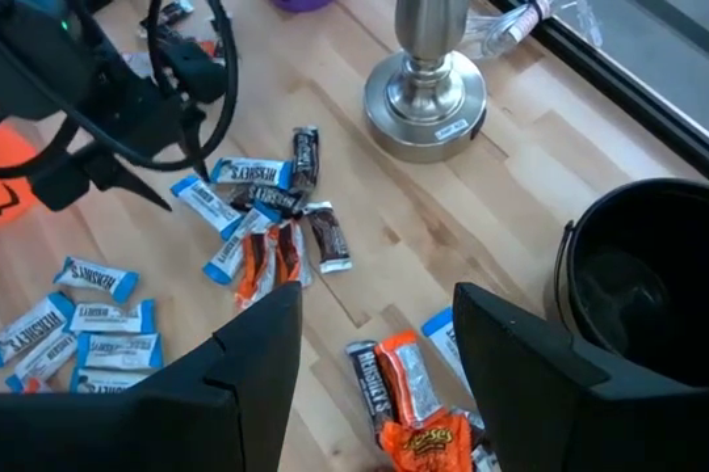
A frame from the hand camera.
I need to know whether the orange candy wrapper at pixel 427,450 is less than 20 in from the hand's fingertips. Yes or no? yes
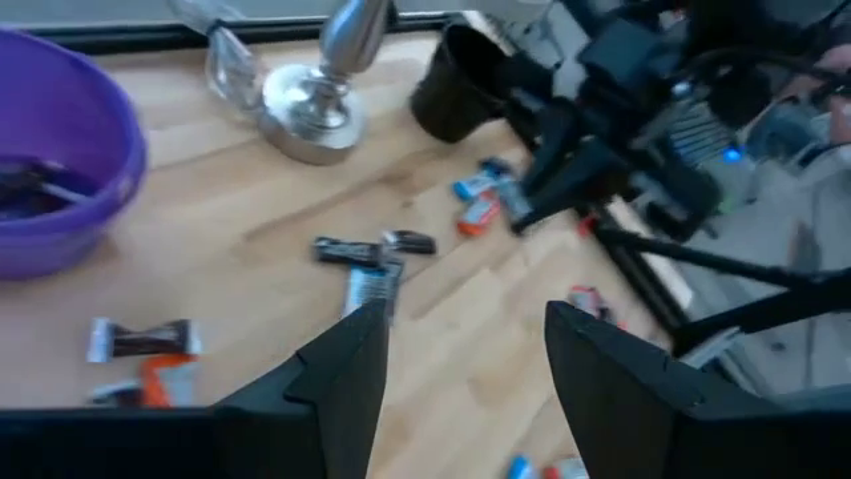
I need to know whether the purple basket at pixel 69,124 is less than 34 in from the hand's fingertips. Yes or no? yes
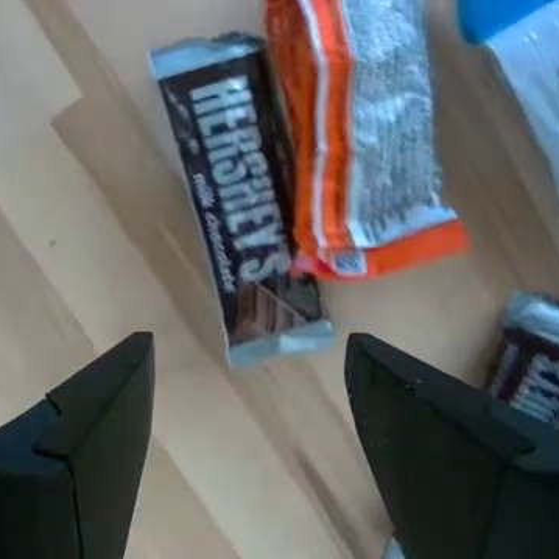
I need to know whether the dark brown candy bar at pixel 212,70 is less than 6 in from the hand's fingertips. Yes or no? yes
